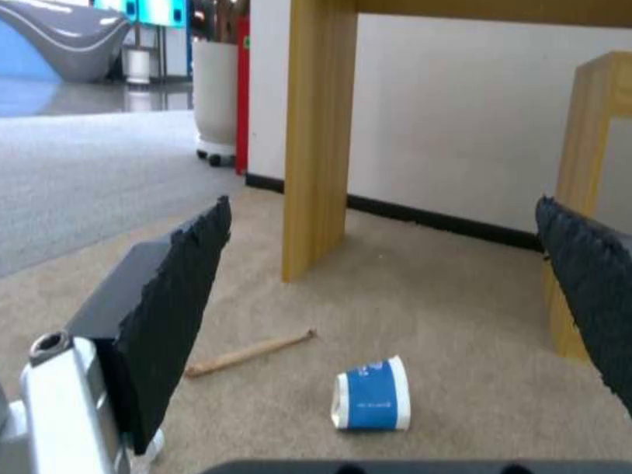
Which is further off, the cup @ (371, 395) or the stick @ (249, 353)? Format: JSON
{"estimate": "stick"}
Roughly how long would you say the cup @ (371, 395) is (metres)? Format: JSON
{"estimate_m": 0.12}
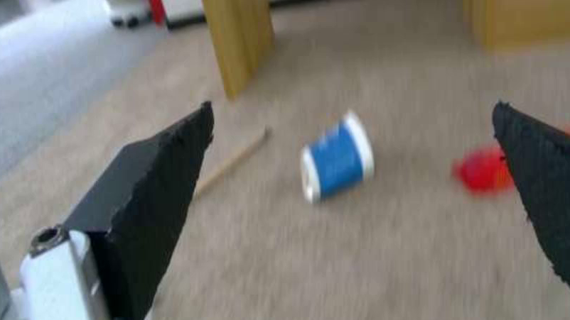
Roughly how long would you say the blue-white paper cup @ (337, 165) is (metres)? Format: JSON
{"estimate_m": 0.12}
